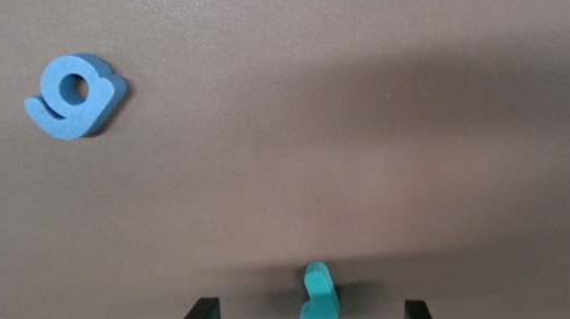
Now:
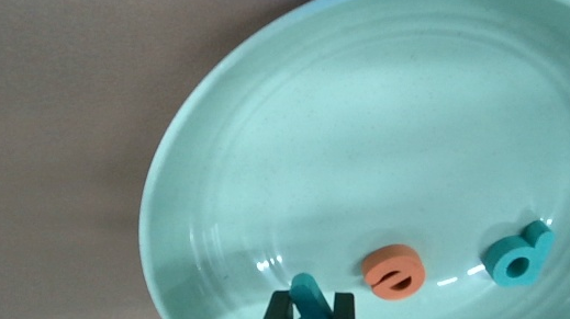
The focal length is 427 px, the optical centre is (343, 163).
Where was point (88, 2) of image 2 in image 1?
out of view
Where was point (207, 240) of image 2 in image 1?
out of view
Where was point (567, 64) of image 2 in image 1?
out of view
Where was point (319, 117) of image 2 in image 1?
out of view
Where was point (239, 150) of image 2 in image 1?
out of view
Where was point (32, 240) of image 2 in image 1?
out of view
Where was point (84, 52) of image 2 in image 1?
out of view
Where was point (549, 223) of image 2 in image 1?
out of view
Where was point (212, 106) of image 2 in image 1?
out of view
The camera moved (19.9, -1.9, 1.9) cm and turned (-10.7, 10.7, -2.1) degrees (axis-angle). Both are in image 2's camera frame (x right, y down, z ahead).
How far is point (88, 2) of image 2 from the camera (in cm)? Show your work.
Same point in image 1: out of view, so can't triangulate
Depth by eye ≈ 13.1 cm
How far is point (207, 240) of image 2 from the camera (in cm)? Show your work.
Same point in image 1: out of view, so can't triangulate
Depth by eye ≈ 16.5 cm
